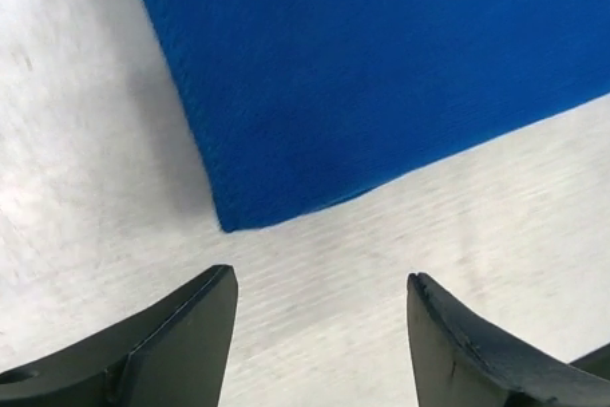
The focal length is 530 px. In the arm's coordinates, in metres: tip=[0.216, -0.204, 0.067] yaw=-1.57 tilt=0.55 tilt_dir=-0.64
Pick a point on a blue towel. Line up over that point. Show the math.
Blue towel: at (353, 38)
Where the gripper would land: (281, 219)
Error right in the picture ≈ 0.026 m
Error up in the picture ≈ 0.061 m
Picture right, in the arm's axes = (cos(yaw), sin(yaw)) = (cos(-1.57), sin(-1.57)) = (0.001, -1.000)
Picture up, in the arm's axes = (-sin(yaw), cos(yaw)) = (1.000, 0.001)
Move = error right * picture right + error up * picture up = 0.026 * (0.001, -1.000) + 0.061 * (1.000, 0.001) = (0.061, -0.026) m
Goal = tip + move = (0.216, -0.204) + (0.061, -0.026) = (0.277, -0.230) m
Length of the move = sqrt(0.061^2 + (-0.026)^2) = 0.066 m
Already lined up (within 0.02 m)? 0.066 >= 0.02, so no
